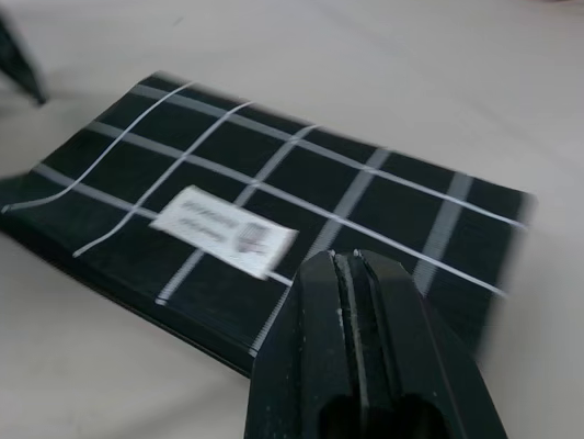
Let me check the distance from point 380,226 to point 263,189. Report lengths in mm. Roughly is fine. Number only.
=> 50
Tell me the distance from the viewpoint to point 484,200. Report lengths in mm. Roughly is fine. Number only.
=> 178
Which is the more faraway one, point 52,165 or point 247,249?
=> point 52,165
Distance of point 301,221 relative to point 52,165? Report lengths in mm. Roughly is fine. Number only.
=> 115
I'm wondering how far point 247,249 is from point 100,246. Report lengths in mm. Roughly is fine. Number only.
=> 56
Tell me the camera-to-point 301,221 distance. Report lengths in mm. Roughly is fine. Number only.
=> 171
